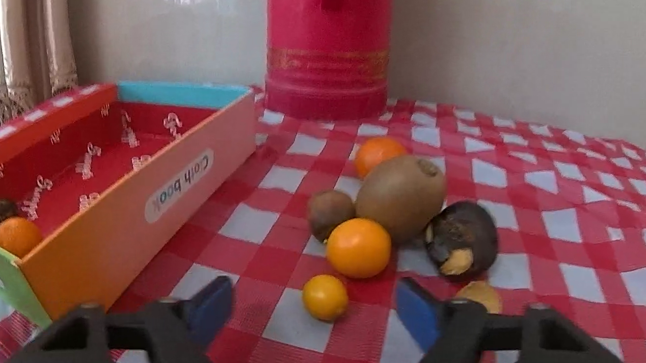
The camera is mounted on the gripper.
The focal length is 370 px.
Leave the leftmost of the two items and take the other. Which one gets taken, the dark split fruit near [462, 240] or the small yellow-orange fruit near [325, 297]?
the dark split fruit

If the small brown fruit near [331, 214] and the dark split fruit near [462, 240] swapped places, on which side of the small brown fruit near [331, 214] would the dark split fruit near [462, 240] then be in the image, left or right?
left

